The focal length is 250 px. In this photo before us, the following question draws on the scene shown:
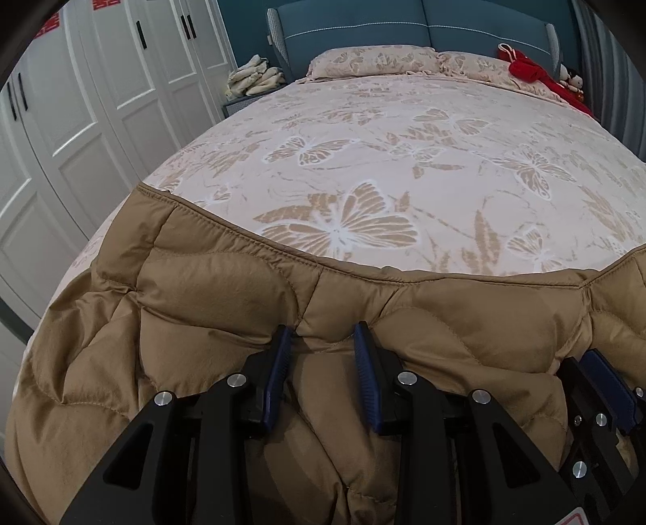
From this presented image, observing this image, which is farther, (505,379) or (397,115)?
(397,115)

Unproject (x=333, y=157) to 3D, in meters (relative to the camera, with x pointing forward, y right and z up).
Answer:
(0.290, 0.011, 0.142)

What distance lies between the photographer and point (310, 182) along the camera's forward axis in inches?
10.07

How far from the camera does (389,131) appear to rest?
13.04 inches

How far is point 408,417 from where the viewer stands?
0.200 ft

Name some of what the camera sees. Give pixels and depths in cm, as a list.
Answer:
- bed (404, 133): 32.0 cm

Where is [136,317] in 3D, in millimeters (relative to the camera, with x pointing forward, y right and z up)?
(106, -102, -25)

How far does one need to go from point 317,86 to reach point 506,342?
1.107 m

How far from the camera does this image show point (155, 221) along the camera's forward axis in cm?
11.1

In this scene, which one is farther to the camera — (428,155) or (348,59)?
(348,59)

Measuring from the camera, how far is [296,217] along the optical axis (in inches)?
8.63

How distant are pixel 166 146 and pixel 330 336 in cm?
143.1

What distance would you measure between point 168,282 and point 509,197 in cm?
27.8

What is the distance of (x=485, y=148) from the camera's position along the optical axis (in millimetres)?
260

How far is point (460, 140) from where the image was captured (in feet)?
0.931

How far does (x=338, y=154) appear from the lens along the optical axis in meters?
0.295

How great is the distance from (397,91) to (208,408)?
30.94 inches
